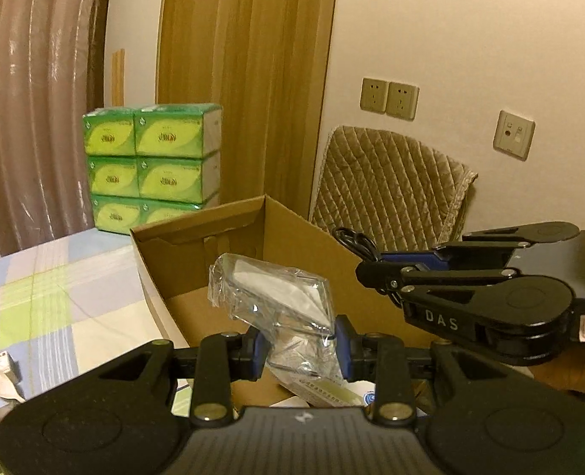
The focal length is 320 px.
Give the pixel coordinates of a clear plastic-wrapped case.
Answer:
(267, 297)

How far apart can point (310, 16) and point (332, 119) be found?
1.045ft

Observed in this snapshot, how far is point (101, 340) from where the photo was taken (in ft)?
1.162

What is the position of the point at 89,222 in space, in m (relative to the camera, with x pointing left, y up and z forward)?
(0.982, 0.078, 1.307)

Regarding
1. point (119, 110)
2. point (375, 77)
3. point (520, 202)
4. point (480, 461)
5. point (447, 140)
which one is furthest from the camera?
point (375, 77)

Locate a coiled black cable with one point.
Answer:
(354, 239)

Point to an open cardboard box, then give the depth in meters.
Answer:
(242, 224), 0.464 meters

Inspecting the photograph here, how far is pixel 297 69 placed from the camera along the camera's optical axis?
77.8 cm

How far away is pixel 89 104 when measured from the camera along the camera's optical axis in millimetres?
1078

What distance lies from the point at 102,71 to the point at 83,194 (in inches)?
22.28

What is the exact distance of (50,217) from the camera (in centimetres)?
116.1

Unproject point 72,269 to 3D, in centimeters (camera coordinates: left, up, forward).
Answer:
(39.6, -5.5, 46.7)

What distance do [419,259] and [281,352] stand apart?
0.388ft

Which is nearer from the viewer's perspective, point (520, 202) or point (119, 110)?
point (119, 110)

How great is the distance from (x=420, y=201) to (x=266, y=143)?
42.4 cm

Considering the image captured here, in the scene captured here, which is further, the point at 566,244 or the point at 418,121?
the point at 418,121

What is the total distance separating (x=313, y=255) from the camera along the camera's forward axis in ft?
1.379

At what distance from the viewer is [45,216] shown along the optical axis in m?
1.136

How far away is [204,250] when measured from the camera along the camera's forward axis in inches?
17.43

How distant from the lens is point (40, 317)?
36.0 cm
